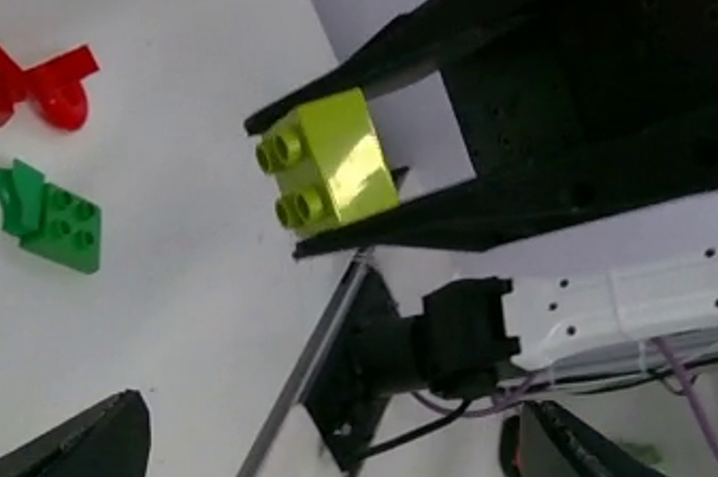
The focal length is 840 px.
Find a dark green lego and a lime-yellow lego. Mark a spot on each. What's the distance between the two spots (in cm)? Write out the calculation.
Dark green lego: at (52, 220), depth ~ 41.3 cm
Lime-yellow lego: at (320, 156), depth ~ 21.3 cm
Gap across the image ~ 14.4 cm
Depth gap = 41.3 - 21.3 = 20.0 cm
Distance = sqrt(gap across the image**2 + depth gap**2) = sqrt(14.4**2 + 20.0**2) = 24.6 cm
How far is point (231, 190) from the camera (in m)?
0.600
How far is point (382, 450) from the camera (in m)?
0.677
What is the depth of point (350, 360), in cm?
68.5
